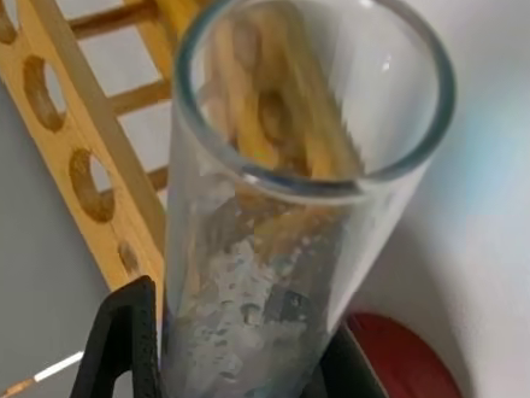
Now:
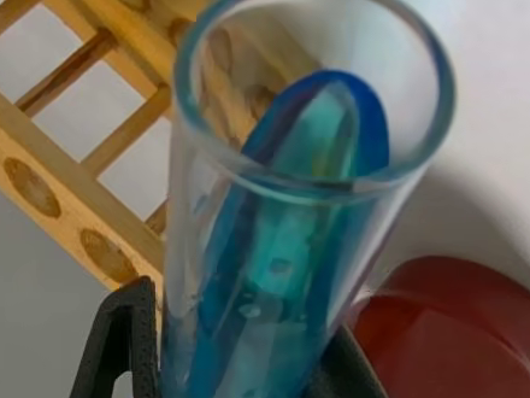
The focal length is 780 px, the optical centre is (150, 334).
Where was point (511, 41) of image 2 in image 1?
[518, 119]
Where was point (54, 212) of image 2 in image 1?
[53, 127]
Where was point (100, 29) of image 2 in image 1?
out of view
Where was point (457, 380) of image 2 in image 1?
out of view
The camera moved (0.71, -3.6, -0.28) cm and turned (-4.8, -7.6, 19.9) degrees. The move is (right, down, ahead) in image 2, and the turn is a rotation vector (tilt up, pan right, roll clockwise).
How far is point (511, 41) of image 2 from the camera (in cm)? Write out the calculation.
Same point in image 1: (518, 119)
Lens distortion: small
Without the rotation = (518, 119) rotated by (4.8, 7.6, -19.9) degrees = (547, -115)
Parallax in y = -115 - 41 = -156 px
Pixels from centre = -115 - 334 = -449 px
Depth = (focal length * move down - pixels from centre * move ahead) / parallax = (780 * (-3.6) - (-449) * (-0.28)) / (-156) = (-2808 - 125.72) / (-156) = -2933.72 / (-156) = 18.8 cm
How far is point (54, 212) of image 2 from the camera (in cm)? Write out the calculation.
Same point in image 1: (53, 127)
Lens distortion: small
Without the rotation = (53, 127) rotated by (4.8, 7.6, -19.9) degrees = (77, 88)
Parallax in y = 88 - 212 = -124 px
Pixels from centre = 88 - 334 = -246 px
Depth = (focal length * move down - pixels from centre * move ahead) / parallax = (780 * (-3.6) - (-246) * (-0.28)) / (-124) = (-2808 - 68.88) / (-124) = -2876.88 / (-124) = 23.2 cm
